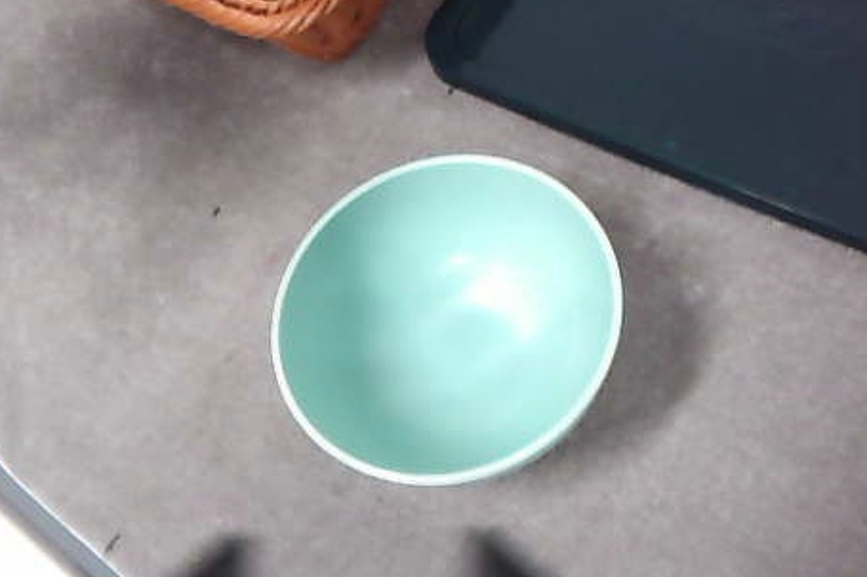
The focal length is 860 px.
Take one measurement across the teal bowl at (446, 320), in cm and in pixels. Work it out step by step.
Real size ≈ 11.7 cm
Edge pixels: (273, 319), (620, 319)
Apparent size = 620 − 273 = 347 px
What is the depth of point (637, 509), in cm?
29.8
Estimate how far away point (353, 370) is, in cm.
33.3
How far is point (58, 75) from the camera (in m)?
0.483
